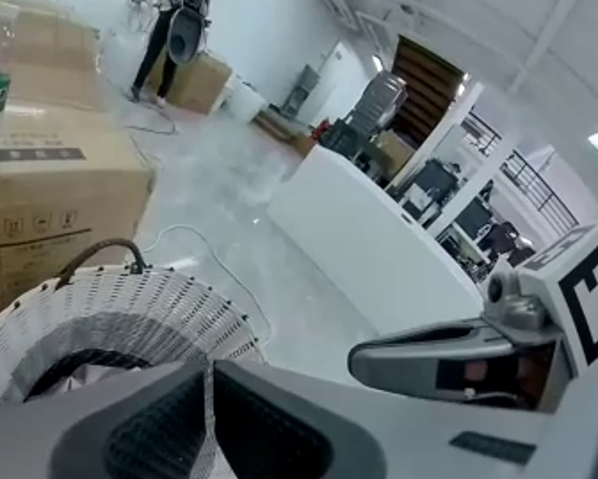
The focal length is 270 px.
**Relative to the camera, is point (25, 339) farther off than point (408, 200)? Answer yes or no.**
no

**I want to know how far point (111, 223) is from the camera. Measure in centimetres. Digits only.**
48.3

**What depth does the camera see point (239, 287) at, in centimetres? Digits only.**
114.1

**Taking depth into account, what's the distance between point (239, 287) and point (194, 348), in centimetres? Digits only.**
64.6

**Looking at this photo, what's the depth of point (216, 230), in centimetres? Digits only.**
132.1

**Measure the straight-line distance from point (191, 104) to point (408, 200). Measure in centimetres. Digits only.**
287.4

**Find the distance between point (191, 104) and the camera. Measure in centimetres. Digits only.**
261.6

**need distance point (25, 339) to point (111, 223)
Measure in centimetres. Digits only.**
31.9

